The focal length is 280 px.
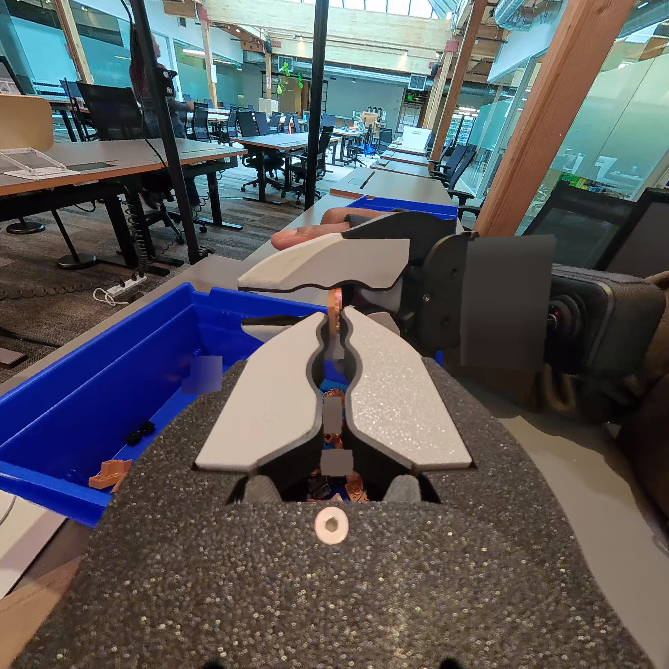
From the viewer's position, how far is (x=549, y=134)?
1.27 metres

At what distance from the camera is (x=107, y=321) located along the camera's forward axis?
45.3cm

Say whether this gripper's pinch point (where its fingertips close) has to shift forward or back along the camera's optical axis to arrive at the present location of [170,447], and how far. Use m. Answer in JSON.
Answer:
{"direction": "back", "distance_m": 0.077}

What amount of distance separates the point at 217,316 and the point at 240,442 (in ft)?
0.92

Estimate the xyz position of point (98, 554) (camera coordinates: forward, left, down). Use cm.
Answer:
(4.9, 4.2, 3.9)

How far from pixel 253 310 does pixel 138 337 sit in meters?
0.11

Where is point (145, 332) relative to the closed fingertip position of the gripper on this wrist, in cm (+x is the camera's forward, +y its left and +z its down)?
(12.5, 18.0, 0.8)

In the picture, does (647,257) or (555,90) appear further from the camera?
(555,90)

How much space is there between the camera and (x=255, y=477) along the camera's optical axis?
0.06 m

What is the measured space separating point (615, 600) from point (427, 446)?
1.124ft

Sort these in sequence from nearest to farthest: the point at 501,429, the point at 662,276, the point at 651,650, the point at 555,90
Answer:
1. the point at 501,429
2. the point at 651,650
3. the point at 662,276
4. the point at 555,90

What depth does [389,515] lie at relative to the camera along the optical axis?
5.1 cm

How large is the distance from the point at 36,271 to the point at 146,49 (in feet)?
7.84

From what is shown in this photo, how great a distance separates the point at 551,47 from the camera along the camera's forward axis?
1.23 meters

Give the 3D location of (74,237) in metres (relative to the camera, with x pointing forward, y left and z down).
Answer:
(2.473, 2.292, -0.852)

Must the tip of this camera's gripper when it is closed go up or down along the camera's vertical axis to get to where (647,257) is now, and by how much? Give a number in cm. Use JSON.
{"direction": "up", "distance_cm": 17.1}

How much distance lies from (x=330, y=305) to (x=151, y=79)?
59.7cm

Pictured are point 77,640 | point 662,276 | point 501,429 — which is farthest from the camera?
point 662,276

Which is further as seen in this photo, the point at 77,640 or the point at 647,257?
the point at 647,257

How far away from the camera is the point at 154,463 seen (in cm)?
6.4

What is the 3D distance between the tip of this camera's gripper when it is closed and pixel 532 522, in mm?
108

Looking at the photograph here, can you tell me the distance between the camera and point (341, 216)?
0.574 ft

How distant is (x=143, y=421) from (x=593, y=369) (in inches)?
13.50

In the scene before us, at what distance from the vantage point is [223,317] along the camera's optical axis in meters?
0.32

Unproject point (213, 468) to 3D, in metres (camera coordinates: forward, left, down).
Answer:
(0.063, 0.027, 0.030)

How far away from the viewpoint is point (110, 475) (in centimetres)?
23.6

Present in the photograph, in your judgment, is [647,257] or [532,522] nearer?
[532,522]
